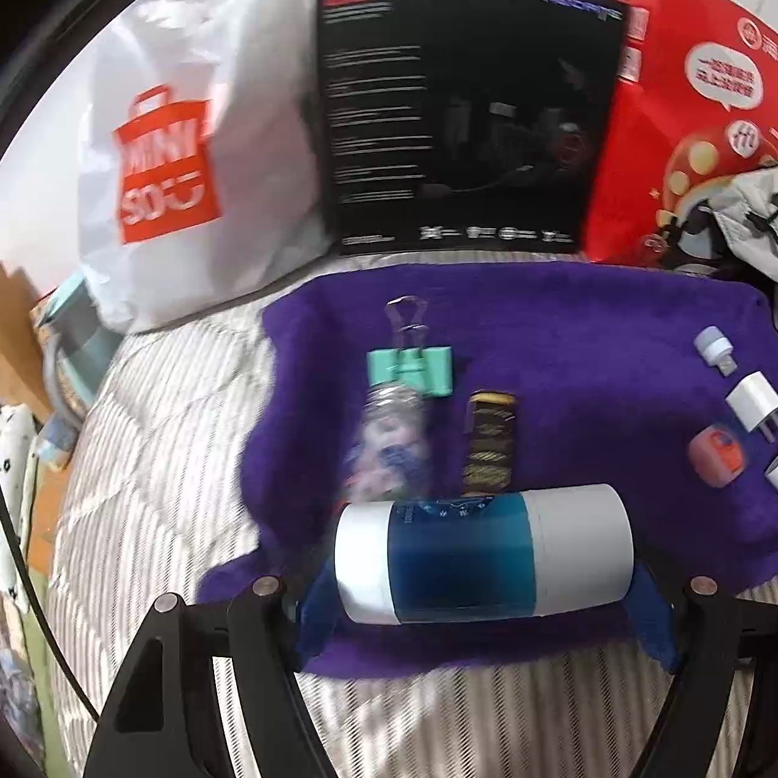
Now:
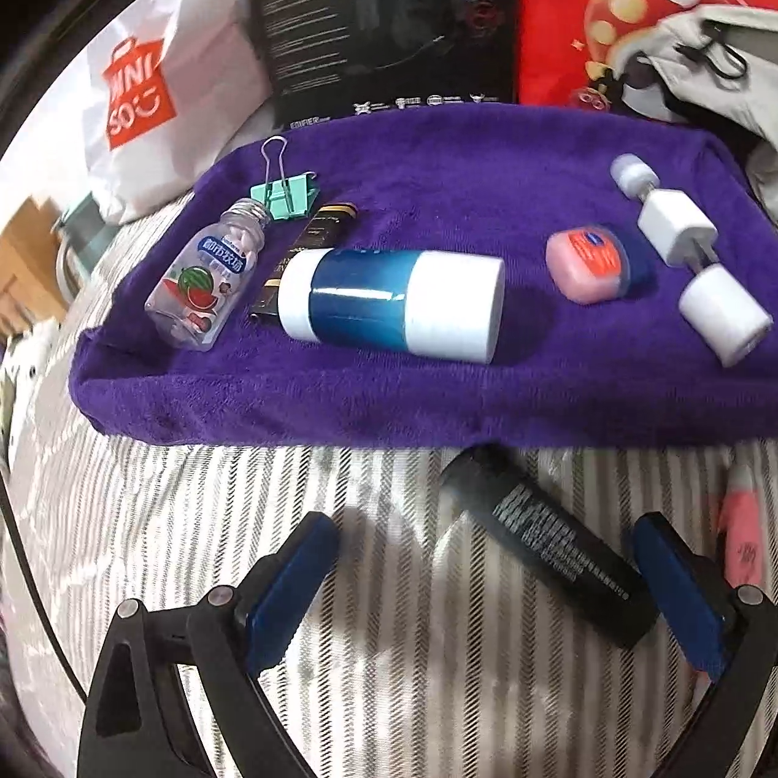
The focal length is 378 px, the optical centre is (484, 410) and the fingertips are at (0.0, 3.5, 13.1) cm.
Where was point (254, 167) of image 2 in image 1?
[346, 312]
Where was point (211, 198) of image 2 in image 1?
[311, 354]
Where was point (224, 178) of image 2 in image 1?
[320, 324]
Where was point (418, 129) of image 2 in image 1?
[535, 289]
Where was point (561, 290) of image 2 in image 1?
[703, 478]
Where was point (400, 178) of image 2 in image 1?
[526, 348]
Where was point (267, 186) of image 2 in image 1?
[394, 353]
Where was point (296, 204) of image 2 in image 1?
[437, 381]
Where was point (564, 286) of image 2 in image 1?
[708, 477]
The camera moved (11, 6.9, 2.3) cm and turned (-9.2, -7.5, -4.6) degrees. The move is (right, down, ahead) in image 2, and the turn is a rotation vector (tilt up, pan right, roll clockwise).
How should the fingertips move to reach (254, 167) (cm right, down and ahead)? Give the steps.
In image 1: (346, 312)
Lens distortion: too large to triangulate
Depth ≈ 18.4 cm
Right of the camera ≈ -15.8 cm
Down from the camera ≈ -16.8 cm
Offset = (right, down, depth) - fingertips = (-15.8, -16.8, 18.4) - (0.0, 3.5, 13.1) = (-15.8, -20.3, 5.3) cm
Would the fingertips close on that exact spot? no
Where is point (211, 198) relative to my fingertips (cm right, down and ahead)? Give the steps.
In image 1: (311, 354)
Lens distortion: too large to triangulate
Depth ≈ 16.4 cm
Right of the camera ≈ -17.3 cm
Down from the camera ≈ -13.5 cm
Offset = (right, down, depth) - fingertips = (-17.3, -13.5, 16.4) - (0.0, 3.5, 13.1) = (-17.3, -17.0, 3.3) cm
Would the fingertips close on that exact spot? no
